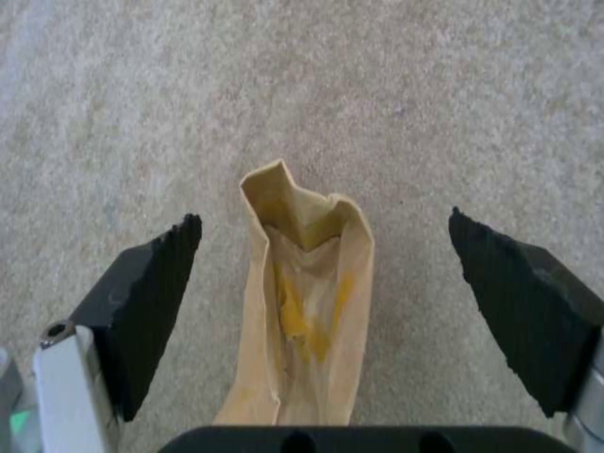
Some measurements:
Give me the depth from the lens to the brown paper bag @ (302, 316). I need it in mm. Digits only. 209
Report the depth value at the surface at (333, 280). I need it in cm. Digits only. 21.5
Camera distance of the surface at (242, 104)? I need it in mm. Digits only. 294
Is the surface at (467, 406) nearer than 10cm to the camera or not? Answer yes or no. No
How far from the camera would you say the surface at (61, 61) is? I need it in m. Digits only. 0.386
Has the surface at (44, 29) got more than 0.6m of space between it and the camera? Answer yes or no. No
